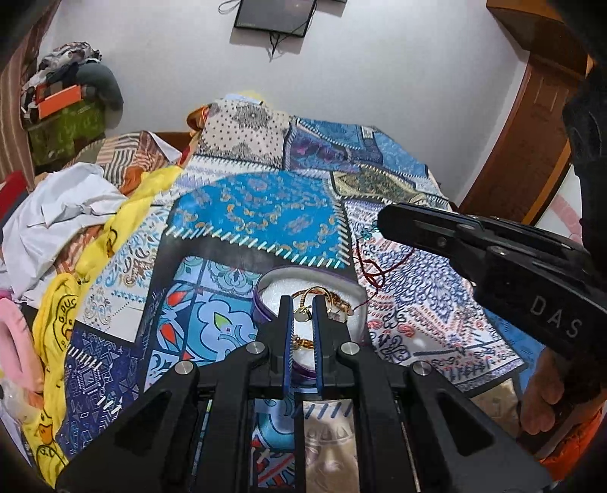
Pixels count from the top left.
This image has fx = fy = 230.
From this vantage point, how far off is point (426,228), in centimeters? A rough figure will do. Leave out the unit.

9

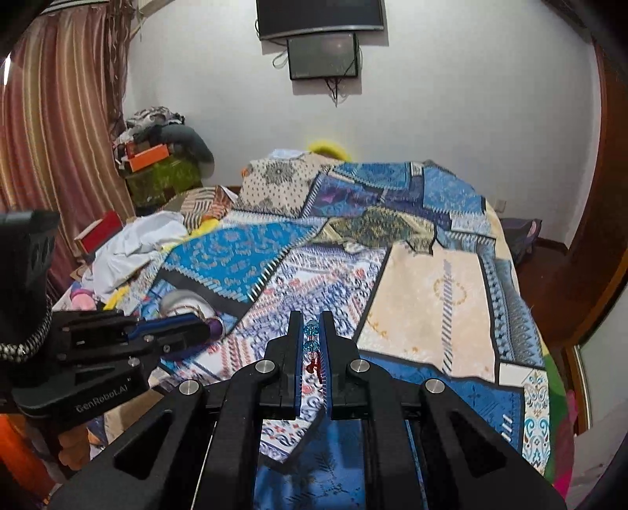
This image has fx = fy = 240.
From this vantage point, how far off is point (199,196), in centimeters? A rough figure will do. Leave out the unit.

109

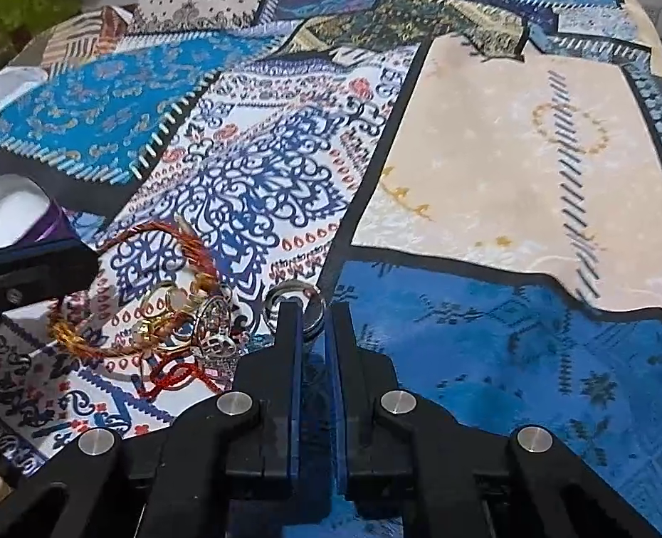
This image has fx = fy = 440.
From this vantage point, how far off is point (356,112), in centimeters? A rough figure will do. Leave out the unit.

22

